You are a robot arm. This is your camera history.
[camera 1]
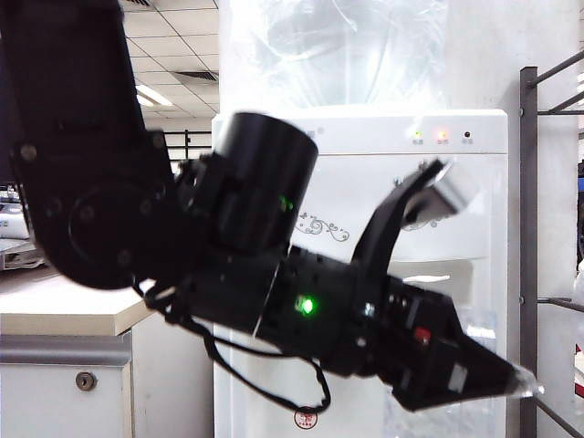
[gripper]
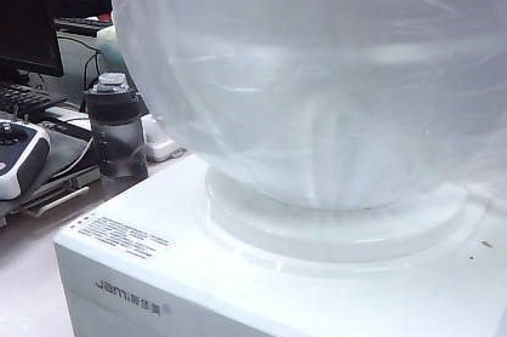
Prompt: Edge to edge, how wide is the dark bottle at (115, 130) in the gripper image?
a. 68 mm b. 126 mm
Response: a

